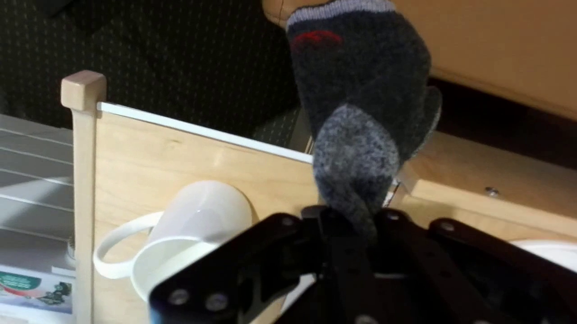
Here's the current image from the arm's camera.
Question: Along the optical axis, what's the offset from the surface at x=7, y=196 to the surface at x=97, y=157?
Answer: -31.5 centimeters

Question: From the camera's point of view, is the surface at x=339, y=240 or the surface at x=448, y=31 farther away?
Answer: the surface at x=448, y=31

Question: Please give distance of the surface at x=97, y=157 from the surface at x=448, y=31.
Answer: 34.1 centimeters

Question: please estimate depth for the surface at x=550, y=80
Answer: 29.1 centimeters

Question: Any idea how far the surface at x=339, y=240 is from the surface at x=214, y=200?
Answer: 22.3 centimeters

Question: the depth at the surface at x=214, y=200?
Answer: 30.8 centimeters

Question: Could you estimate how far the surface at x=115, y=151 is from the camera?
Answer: 32.3 centimeters

